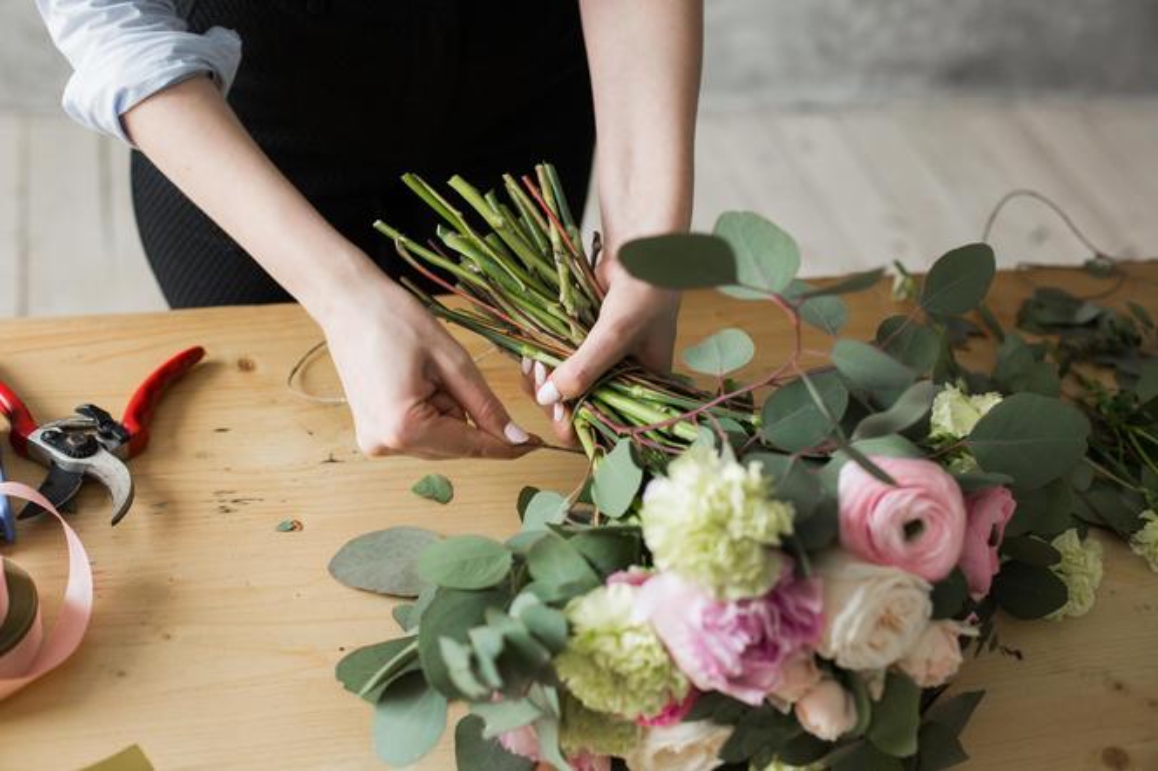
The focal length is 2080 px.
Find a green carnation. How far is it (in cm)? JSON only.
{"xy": [715, 524], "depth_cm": 94.6}
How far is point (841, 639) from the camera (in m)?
0.971
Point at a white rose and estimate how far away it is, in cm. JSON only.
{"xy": [871, 611], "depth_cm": 97.0}
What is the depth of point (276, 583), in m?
1.164
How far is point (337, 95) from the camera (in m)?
1.438
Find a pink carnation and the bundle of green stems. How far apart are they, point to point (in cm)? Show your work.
Pink carnation: at (733, 632), depth ≈ 95.6 cm
Bundle of green stems: at (550, 307), depth ≈ 125.4 cm
Offset across the image ≈ 18.3 cm
Depth offset = 125.4 − 95.6 = 29.8 cm
Straight-line distance = √(offset across the image² + depth offset²) = √(18.3² + 29.8²) = 35.0 cm
